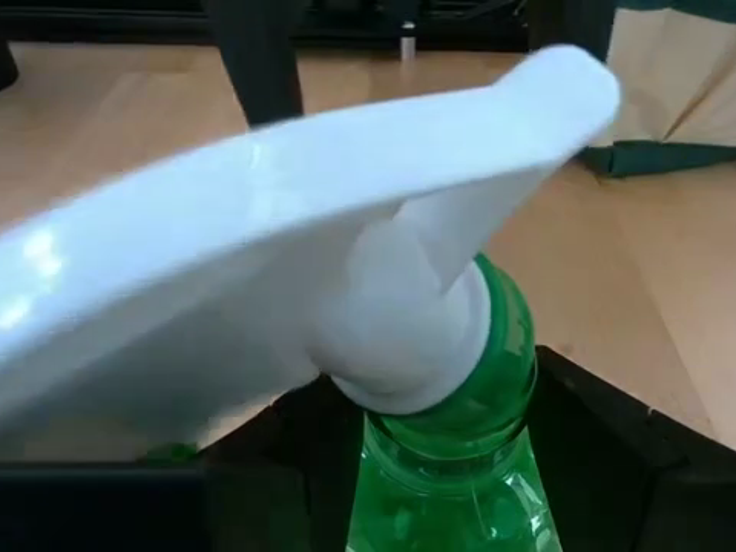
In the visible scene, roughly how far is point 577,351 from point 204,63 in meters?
0.33

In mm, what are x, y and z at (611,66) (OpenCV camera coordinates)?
(127, -110, 252)

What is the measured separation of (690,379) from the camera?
7.33 inches

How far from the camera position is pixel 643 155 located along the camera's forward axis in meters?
0.27

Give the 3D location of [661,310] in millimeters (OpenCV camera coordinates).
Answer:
(129, 15, 210)

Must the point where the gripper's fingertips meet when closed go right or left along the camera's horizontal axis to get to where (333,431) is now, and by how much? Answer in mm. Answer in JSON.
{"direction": "left", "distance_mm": 21}

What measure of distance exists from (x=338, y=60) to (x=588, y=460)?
0.37 meters

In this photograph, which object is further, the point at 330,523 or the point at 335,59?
the point at 335,59

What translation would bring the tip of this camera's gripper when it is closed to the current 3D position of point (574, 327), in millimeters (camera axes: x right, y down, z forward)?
(71, 2, 96)

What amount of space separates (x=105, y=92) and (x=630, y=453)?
1.246 ft

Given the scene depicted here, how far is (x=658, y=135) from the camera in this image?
10.83 inches

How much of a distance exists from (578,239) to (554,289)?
37 mm

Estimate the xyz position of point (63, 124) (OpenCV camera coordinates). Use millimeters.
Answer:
(-188, -93, 316)

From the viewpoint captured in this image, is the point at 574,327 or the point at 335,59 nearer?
the point at 574,327

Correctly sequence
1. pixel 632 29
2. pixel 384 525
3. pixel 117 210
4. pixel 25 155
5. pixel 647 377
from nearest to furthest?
pixel 117 210 → pixel 384 525 → pixel 647 377 → pixel 632 29 → pixel 25 155

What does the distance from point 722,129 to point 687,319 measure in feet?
0.47

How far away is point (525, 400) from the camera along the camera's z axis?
0.09 meters

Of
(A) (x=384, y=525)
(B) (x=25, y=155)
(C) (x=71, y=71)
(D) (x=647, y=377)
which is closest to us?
(A) (x=384, y=525)

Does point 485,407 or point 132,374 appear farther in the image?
point 485,407

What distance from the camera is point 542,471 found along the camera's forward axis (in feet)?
0.29

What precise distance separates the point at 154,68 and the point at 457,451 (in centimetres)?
37.3

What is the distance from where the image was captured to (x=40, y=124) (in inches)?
12.44

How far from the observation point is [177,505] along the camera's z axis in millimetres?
36

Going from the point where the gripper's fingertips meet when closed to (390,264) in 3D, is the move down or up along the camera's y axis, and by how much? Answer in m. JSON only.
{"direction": "up", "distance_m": 0.021}

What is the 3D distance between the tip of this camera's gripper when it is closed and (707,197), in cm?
23.7

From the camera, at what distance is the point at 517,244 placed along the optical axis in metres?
0.24

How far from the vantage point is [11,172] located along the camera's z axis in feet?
0.93
